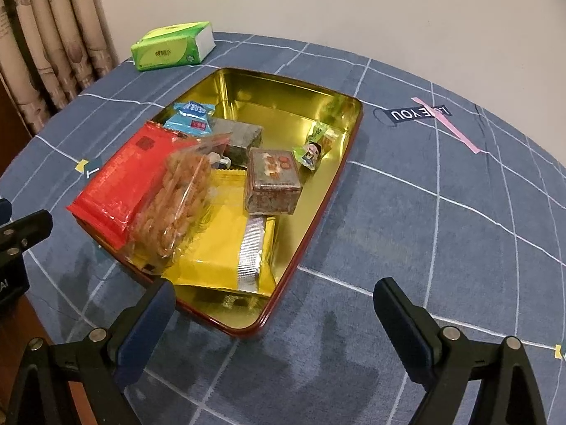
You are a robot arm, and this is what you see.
For the green tissue pack to come late in a sideways sweep across the picture, which side should the sweep start on, left or right?
Answer:
right
For the brown block seen at 274,180 and the green tissue pack to be equally far from the camera by moving only the brown block seen at 274,180, should the brown block seen at 274,180 go toward the camera or away from the camera?
Answer:
away from the camera
